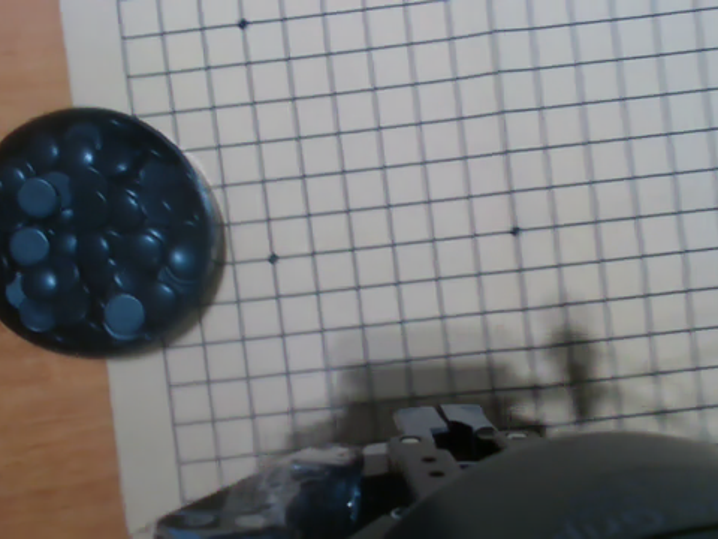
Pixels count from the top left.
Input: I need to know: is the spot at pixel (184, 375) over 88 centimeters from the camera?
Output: no
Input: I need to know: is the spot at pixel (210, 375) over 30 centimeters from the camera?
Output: yes
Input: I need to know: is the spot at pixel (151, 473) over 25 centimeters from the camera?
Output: yes
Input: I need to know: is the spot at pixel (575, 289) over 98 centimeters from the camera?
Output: no
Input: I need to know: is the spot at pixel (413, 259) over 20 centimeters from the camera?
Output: yes
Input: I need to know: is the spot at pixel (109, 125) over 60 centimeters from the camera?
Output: no
